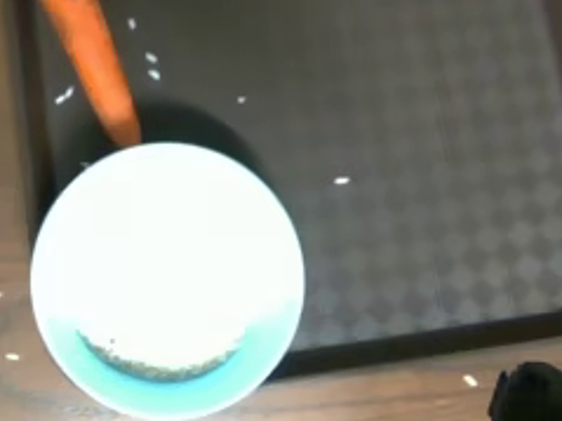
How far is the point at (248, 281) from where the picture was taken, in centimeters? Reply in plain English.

Estimated at 36.5 cm.

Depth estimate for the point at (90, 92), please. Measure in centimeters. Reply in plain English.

Estimated at 36.6 cm.

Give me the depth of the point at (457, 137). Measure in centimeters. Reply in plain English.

Somewhere near 41.7 cm.

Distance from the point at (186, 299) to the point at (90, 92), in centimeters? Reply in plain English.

Estimated: 11.1 cm.

